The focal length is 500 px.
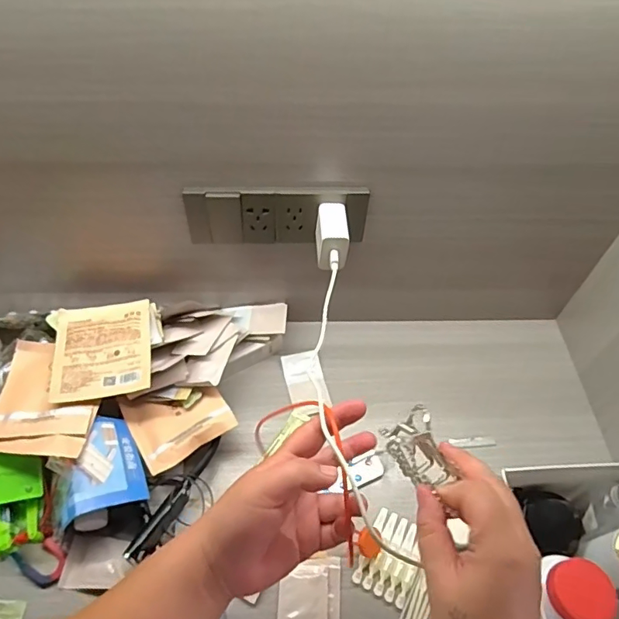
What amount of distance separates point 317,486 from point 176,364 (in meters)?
0.304

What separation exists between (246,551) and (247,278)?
39.9cm

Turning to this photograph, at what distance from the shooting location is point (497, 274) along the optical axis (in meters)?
0.678

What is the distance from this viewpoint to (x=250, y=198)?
20.82 inches

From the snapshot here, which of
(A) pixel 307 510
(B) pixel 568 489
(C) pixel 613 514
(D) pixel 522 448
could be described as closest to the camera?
(A) pixel 307 510

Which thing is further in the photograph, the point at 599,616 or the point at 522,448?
the point at 522,448

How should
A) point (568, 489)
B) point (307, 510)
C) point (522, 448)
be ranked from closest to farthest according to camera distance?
point (307, 510)
point (568, 489)
point (522, 448)

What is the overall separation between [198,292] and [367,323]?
23.1 centimetres

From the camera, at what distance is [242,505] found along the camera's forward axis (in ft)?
1.073

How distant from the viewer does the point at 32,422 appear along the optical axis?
21.07 inches

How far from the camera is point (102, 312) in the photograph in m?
0.617

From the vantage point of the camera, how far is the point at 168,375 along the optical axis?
22.99 inches

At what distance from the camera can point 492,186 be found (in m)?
0.597

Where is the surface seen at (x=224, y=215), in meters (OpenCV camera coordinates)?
(-0.091, -0.101, 0.542)

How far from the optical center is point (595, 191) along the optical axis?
1.908 feet

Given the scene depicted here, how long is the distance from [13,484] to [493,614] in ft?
1.582

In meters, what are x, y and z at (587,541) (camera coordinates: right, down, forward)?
(0.278, 0.232, 0.502)

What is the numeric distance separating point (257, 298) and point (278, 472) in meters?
0.376

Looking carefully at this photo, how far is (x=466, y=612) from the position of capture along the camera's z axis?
292 millimetres

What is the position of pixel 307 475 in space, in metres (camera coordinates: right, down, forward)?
(-0.001, 0.109, 0.332)

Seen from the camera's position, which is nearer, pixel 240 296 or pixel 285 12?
pixel 285 12

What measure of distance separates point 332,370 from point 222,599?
365 millimetres

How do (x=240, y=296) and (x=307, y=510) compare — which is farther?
(x=240, y=296)
